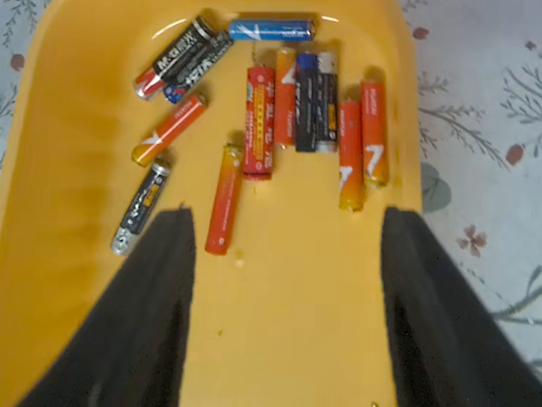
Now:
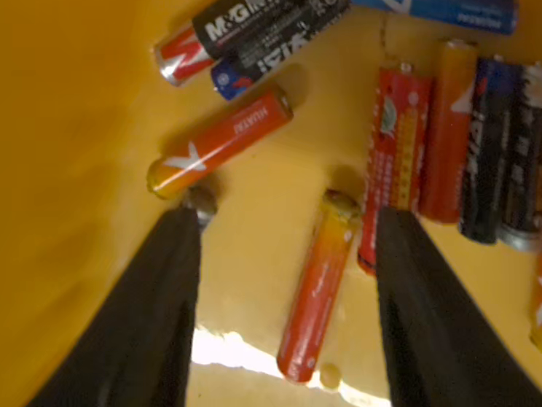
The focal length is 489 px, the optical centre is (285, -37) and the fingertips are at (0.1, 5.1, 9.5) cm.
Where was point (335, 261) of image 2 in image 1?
[231, 178]
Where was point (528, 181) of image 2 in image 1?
[324, 113]
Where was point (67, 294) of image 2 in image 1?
[90, 233]
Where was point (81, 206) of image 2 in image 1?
[95, 178]
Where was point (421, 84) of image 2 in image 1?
[266, 71]
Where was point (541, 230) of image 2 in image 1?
[335, 139]
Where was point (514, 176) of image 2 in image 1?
[317, 112]
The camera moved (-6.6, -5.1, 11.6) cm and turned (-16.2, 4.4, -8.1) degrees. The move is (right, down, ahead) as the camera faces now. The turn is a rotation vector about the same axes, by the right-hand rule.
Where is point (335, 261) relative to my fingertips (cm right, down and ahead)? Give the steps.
Same point in image 1: (231, 178)
Lens distortion: small
Without the rotation = (231, 178) rotated by (16.2, -4.4, 8.1) degrees = (179, 18)
Disparity in y = 18 - 261 = -243 px
Pixels from centre = 18 - (-37) = 55 px
Depth = (focal length · move down - pixels from centre · move ahead) / disparity = (489 · (-5.1) - 55 · 11.6) / (-243) = (-2493.9 - 638) / (-243) = -3131.9 / (-243) = 12.9 cm
Right of the camera ≈ 1.3 cm
Down from the camera ≈ 7.3 cm
Offset = (right, down, depth) - fingertips = (1.3, 7.3, 12.9) - (0.1, 5.1, 9.5) = (1.2, 2.2, 3.4) cm
If I closed now, would that point be between the fingertips? no
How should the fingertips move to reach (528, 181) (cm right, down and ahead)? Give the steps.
Same point in image 1: (324, 113)
Lens distortion: small
Without the rotation = (324, 113) rotated by (16.2, -4.4, 8.1) degrees = (274, -28)
Disparity in x = 274 - 528 = -254 px
Pixels from centre = 274 - 285 = -11 px
Depth = (focal length · move right - pixels from centre · move ahead) / disparity = (489 · (-6.6) - (-11) · 11.6) / (-254) = (-3227.4 - (-127.6)) / (-254) = -3099.8 / (-254) = 12.2 cm
Right of the camera ≈ 6.1 cm
Down from the camera ≈ 5.1 cm
Offset = (right, down, depth) - fingertips = (6.1, 5.1, 12.2) - (0.1, 5.1, 9.5) = (6.0, 0.0, 2.7) cm
If I closed now, would that point be between the fingertips? no
